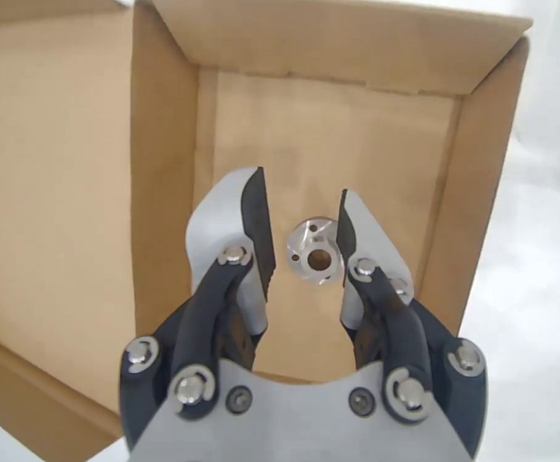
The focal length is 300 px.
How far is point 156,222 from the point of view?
21.4 centimetres

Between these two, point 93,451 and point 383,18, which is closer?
point 383,18

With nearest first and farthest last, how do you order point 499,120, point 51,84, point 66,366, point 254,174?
point 254,174 < point 499,120 < point 51,84 < point 66,366

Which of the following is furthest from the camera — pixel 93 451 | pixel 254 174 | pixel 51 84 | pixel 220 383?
pixel 93 451

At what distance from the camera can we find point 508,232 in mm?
223

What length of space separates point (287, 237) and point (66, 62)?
0.645ft

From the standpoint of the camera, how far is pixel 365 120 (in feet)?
0.687

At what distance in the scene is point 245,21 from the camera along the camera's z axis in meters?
0.150

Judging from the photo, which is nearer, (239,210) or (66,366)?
(239,210)

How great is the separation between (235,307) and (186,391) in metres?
0.028

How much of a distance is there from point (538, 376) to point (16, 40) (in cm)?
49.9

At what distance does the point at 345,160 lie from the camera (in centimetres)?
22.1

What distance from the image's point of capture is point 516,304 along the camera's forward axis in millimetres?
241

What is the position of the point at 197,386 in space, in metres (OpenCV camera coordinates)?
(-0.017, 0.033, 0.065)

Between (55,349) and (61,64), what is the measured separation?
0.225 metres

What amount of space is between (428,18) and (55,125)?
0.771 ft

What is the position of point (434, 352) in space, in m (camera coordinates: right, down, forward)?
(0.040, 0.032, 0.078)

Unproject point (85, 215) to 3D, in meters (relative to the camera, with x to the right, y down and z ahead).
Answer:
(-0.135, -0.010, 0.203)

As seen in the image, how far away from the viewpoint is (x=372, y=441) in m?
0.059

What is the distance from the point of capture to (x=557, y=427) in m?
0.273

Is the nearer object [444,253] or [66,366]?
[444,253]

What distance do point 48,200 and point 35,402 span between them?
0.539ft

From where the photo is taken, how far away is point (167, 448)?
6.0 centimetres
